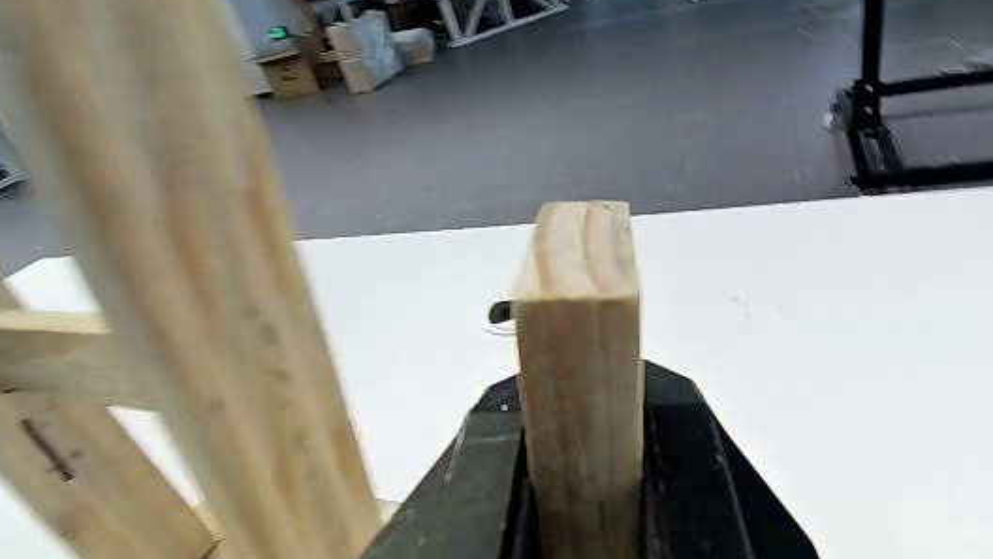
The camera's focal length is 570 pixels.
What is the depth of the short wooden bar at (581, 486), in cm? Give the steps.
True size ≈ 1.2 cm
Edge pixels: (534, 489), (639, 484)
Apparent size = √((639 − 534)² + (489 − 484)²) = 105 px
Distance = focal length × true size / apparent size = 570 × 1.2 / 105 = 6.5 cm
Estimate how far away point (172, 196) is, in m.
0.103
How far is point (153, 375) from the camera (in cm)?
11.2
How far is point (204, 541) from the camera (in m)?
0.234
